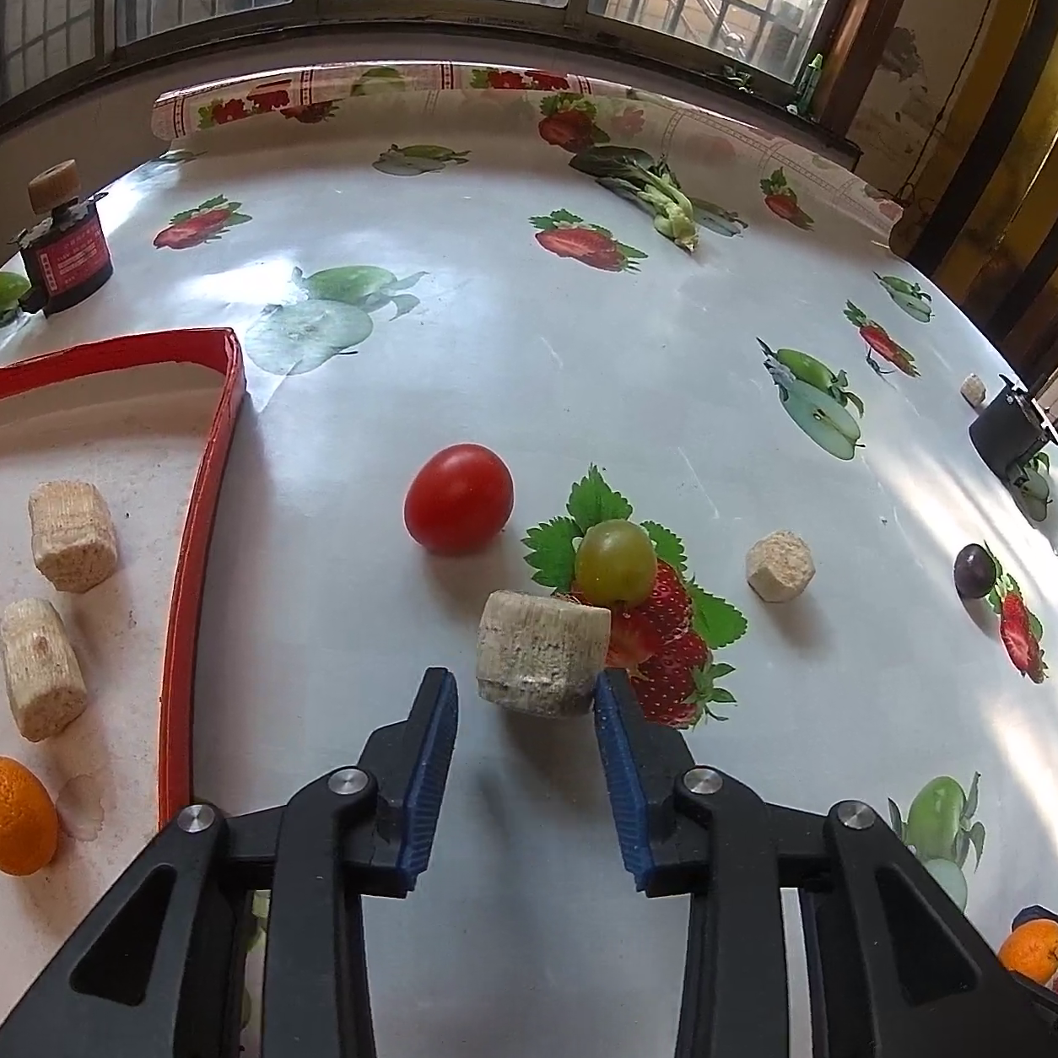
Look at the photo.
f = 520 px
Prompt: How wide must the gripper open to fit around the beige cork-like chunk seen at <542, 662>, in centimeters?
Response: I'd put it at 3.1cm.

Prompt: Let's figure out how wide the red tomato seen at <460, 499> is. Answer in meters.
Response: Maybe 0.035m.

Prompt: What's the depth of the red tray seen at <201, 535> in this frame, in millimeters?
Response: Approximately 132mm.

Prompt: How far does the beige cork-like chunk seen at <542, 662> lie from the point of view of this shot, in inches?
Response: Its depth is about 4.7in.

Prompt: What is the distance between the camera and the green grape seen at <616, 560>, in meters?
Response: About 0.150m from the camera.

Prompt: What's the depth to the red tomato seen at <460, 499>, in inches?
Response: Estimated at 5.8in.

